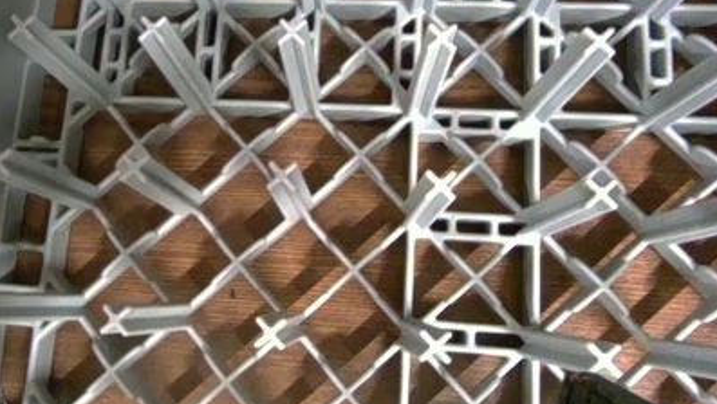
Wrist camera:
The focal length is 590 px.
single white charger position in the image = No single white charger in view.
